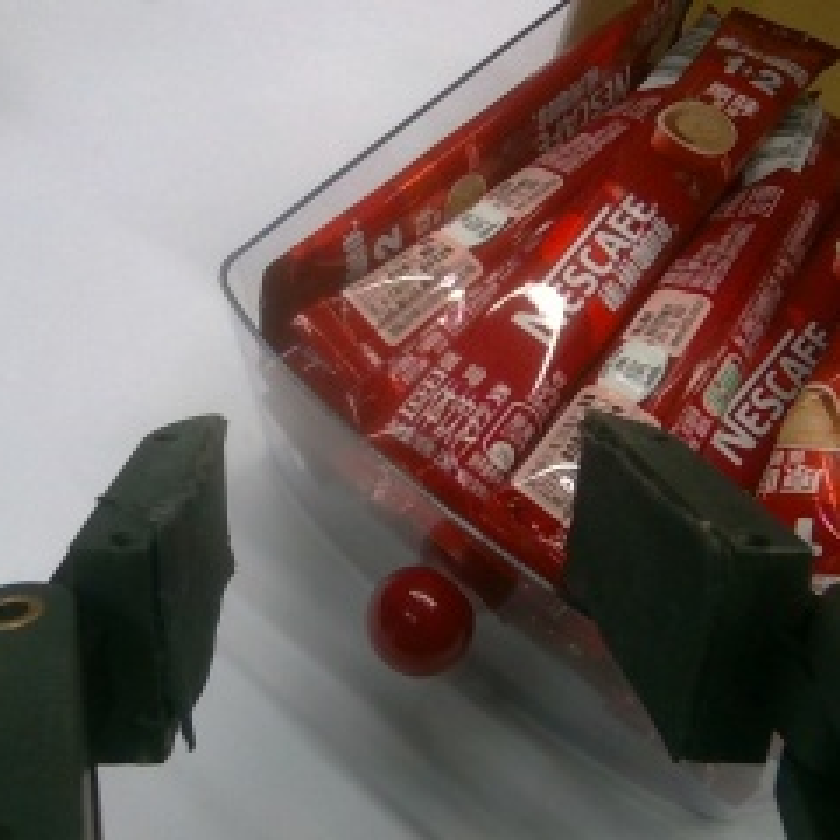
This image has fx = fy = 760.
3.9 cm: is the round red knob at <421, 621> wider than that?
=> no
